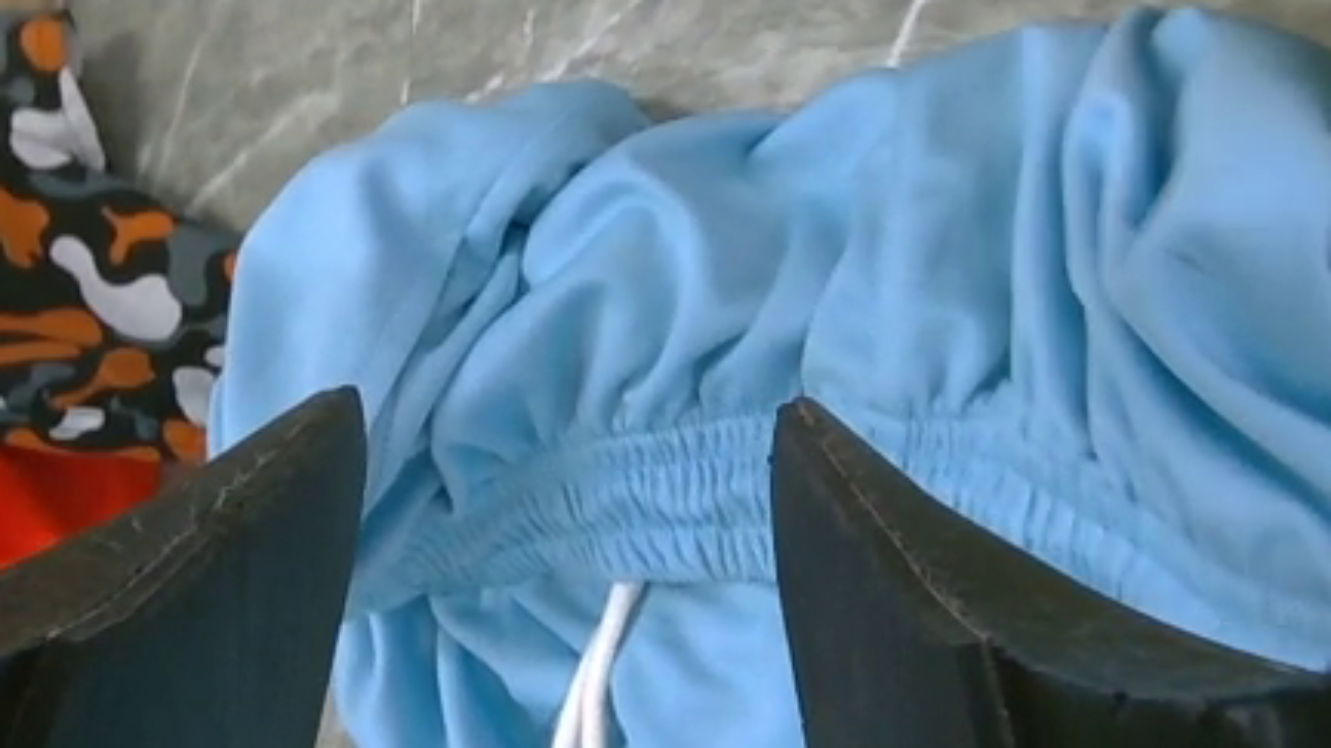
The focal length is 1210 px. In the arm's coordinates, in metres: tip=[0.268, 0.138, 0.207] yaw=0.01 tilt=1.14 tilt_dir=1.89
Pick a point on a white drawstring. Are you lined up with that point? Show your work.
White drawstring: pixel (583, 712)
Going straight down, the gripper lands at: (964, 450)
Offset right in the image ≈ -0.117 m
Offset up in the image ≈ -0.072 m
Image right, in the arm's axes = (cos(yaw), sin(yaw)) = (cos(0.01), sin(0.01)) = (1.000, 0.010)
Image up, in the arm's axes = (-sin(yaw), cos(yaw)) = (-0.010, 1.000)
Move = offset right × image right + offset up × image up = -0.117 × (1.000, 0.010) + (-0.072) × (-0.010, 1.000) = (-0.116, -0.073) m
Goal = tip + move = (0.268, 0.138) + (-0.116, -0.073) = (0.152, 0.065) m
Length of the move = √((-0.116)² + (-0.073)²) = 0.137 m
Lined up (within 0.02 m)? 0.137 ≥ 0.02, so no
